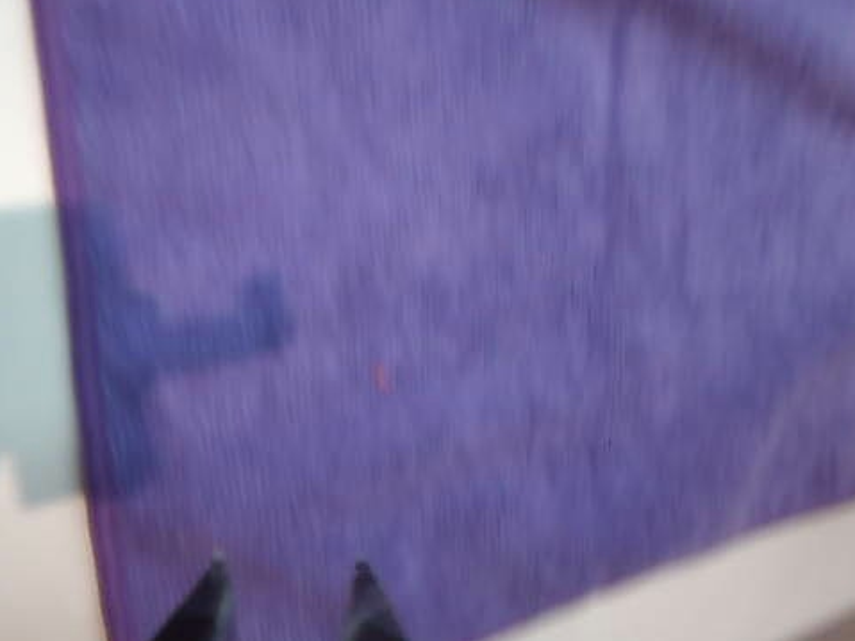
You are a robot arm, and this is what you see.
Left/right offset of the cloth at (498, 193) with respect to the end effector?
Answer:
Right by 4.2cm
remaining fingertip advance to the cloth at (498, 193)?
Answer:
13.0cm
